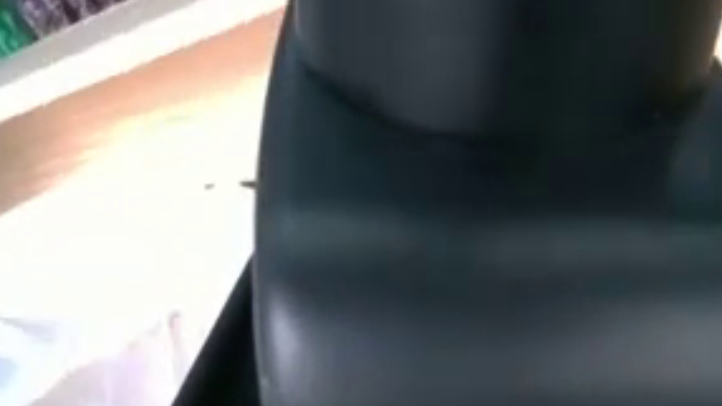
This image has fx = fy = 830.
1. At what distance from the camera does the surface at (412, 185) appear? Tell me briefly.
Approximately 61 millimeters.
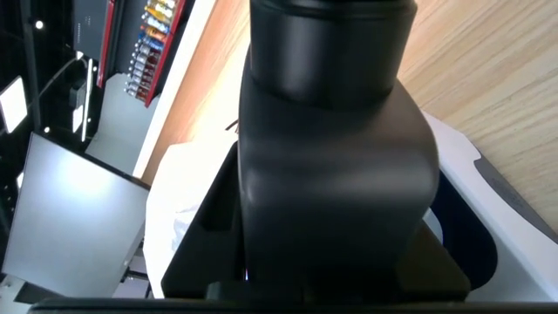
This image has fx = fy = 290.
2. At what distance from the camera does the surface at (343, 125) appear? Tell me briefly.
Approximately 59 millimeters.
